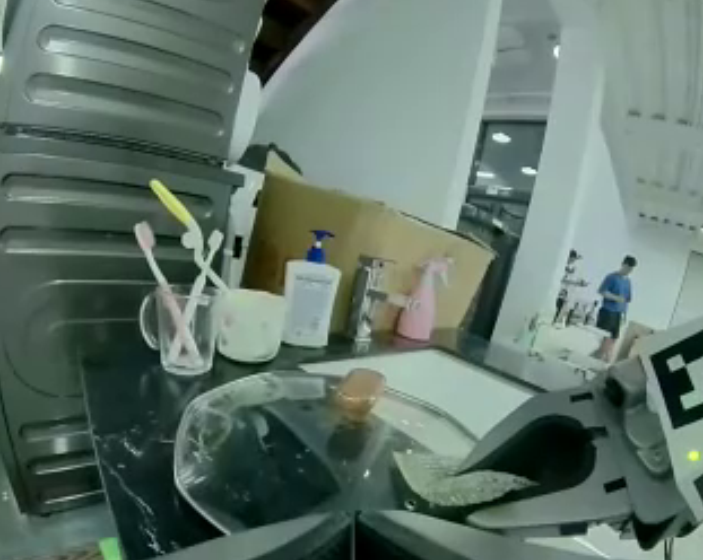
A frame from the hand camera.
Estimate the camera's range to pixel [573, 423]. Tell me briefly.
Looks like 19 cm.

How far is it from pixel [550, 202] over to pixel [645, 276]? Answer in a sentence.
I'd say 454 cm.

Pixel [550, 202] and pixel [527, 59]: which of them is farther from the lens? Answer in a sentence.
Pixel [527, 59] lies farther out.

